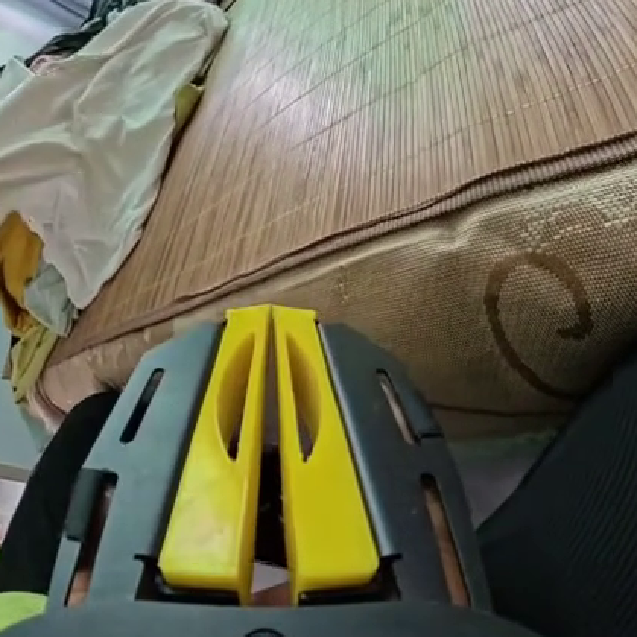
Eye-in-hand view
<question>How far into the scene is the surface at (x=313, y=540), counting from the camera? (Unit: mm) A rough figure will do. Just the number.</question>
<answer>63</answer>
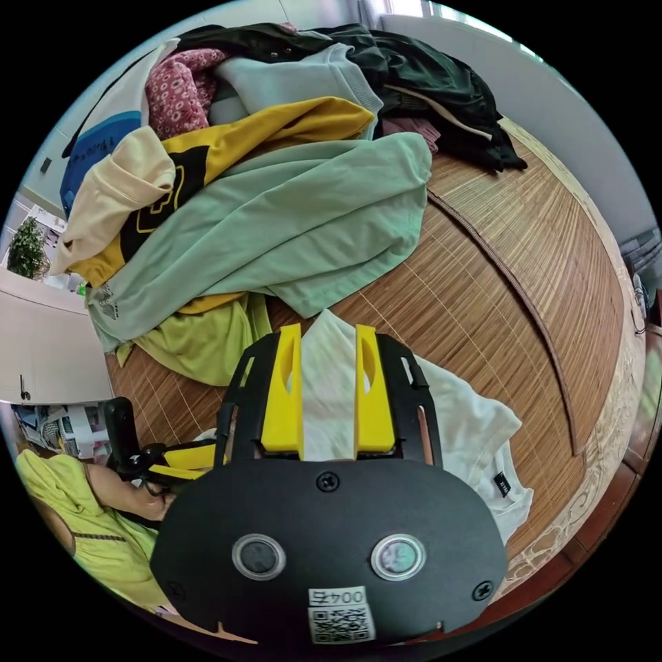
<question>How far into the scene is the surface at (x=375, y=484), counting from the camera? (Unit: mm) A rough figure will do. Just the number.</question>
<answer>43</answer>
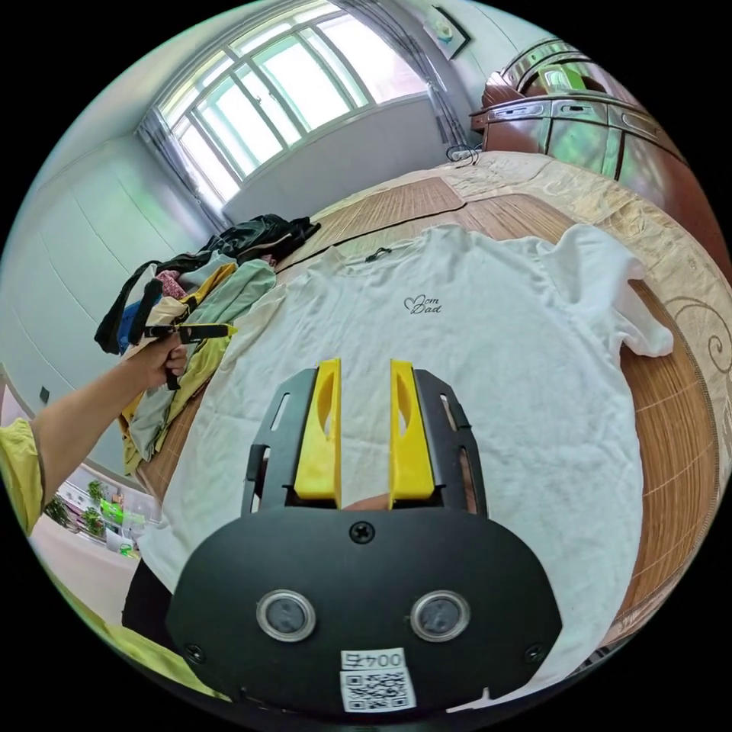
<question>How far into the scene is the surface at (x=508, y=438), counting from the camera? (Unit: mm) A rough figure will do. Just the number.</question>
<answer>137</answer>
